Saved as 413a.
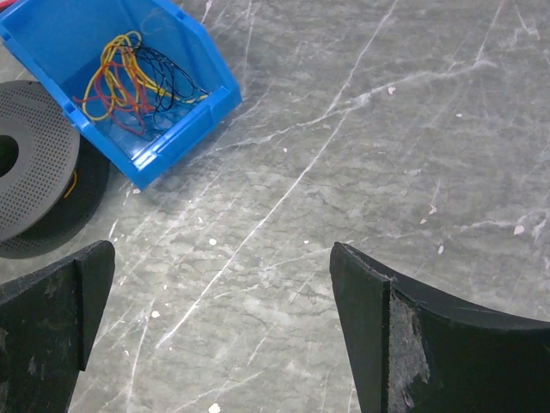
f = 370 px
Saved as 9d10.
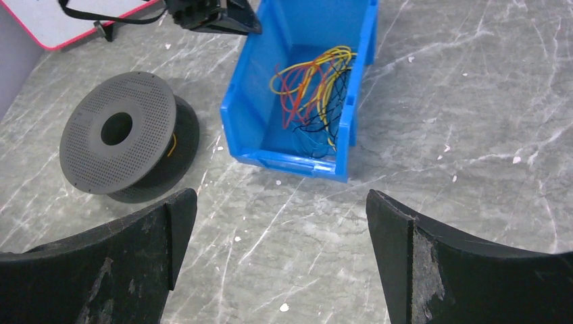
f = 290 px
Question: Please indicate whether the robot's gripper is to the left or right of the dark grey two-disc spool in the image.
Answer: right

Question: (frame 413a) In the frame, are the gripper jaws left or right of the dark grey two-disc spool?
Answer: right

